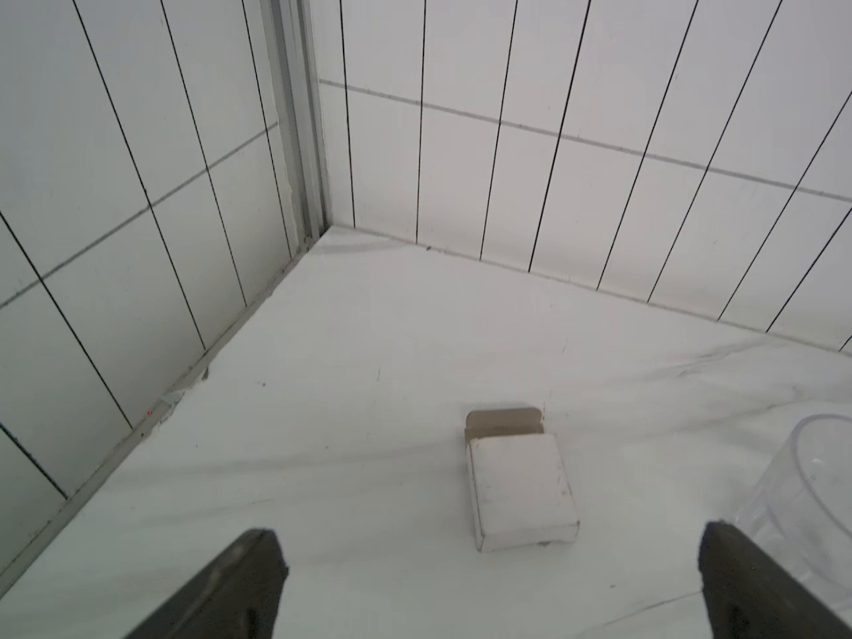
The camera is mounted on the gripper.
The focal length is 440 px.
> What would you say the width of the small white cardboard box at x=523, y=500 is in centimetres?
~6.1 cm
